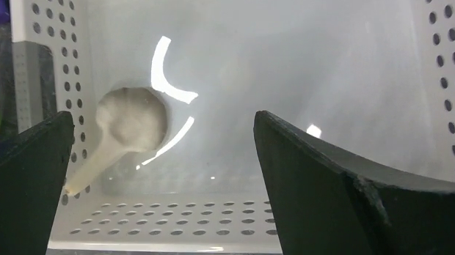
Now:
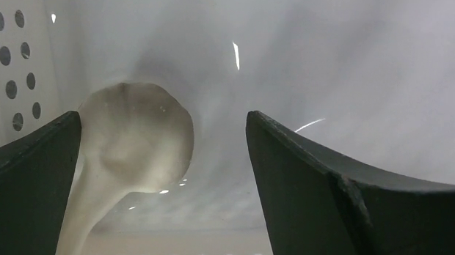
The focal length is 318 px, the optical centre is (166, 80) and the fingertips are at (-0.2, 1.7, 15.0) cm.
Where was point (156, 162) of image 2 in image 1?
[143, 132]
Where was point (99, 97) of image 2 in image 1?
[110, 94]
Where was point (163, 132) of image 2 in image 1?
[146, 115]
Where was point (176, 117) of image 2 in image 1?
[154, 106]
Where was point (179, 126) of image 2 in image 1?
[156, 112]
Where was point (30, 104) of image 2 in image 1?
[76, 98]
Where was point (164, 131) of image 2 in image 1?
[147, 114]
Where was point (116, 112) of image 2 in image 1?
[119, 102]
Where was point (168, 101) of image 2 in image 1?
[150, 96]
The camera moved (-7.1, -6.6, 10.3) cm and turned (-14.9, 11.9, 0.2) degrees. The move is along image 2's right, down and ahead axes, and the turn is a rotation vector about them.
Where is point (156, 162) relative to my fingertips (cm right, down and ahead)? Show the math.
Same point in image 1: (143, 132)
Lens distortion: small
Without the rotation = (143, 132) rotated by (14.9, -11.9, -0.2) degrees = (75, 49)
Parallax in y = 49 - 162 = -113 px
Pixels from centre = 49 - 80 = -31 px
Depth = (focal length * move down - pixels from centre * move ahead) / parallax = (318 * (-6.6) - (-31) * 10.3) / (-113) = (-2098.8 - (-319.3)) / (-113) = -1779.5 / (-113) = 15.7 cm
Right of the camera = (x - centre x) * depth / focal length = (156 - 166) * 15.7 / 318 = -0.5 cm
Down from the camera = (y - centre y) * depth / focal length = (162 - 80) * 15.7 / 318 = 4.0 cm
From the fingertips = (right, down, depth) - fingertips = (-0.5, 4.0, 15.7) - (-0.2, 1.7, 15.0) = (-0.3, 2.3, 0.7) cm
Would closing now pinch that exact spot? no
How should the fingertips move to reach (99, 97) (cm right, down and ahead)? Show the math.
Same point in image 1: (110, 94)
Lens distortion: small
Without the rotation = (110, 94) rotated by (14.9, -11.9, -0.2) degrees = (36, 8)
Parallax in y = 8 - 97 = -89 px
Pixels from centre = 8 - 80 = -72 px
Depth = (focal length * move down - pixels from centre * move ahead) / parallax = (318 * (-6.6) - (-72) * 10.3) / (-89) = (-2098.8 - (-741.6)) / (-89) = -1357.2 / (-89) = 15.2 cm
Right of the camera = (x - centre x) * depth / focal length = (99 - 166) * 15.2 / 318 = -3.2 cm
Down from the camera = (y - centre y) * depth / focal length = (97 - 80) * 15.2 / 318 = 0.8 cm
From the fingertips = (right, down, depth) - fingertips = (-3.2, 0.8, 15.2) - (-0.2, 1.7, 15.0) = (-3.0, -0.9, 0.2) cm
Would closing now pinch that exact spot? maybe
